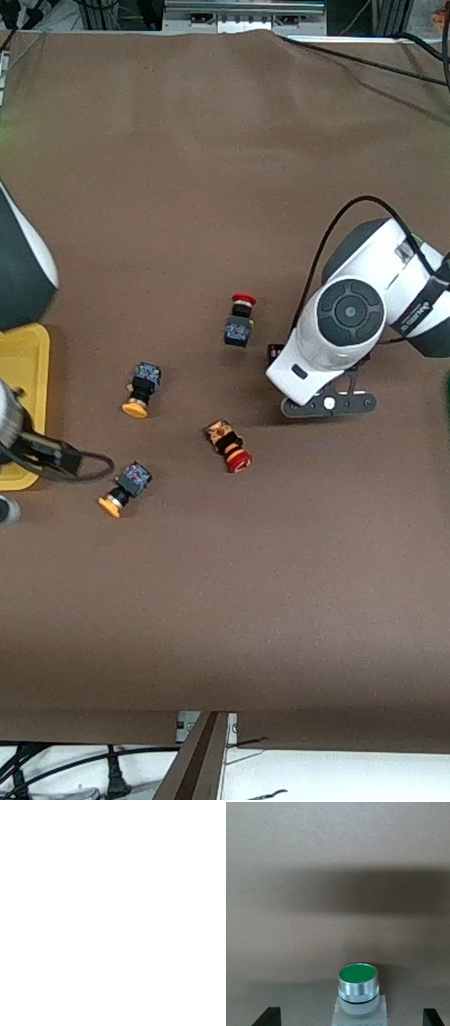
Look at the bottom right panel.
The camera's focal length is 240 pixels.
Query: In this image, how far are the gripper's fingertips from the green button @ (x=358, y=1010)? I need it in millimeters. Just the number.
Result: 6
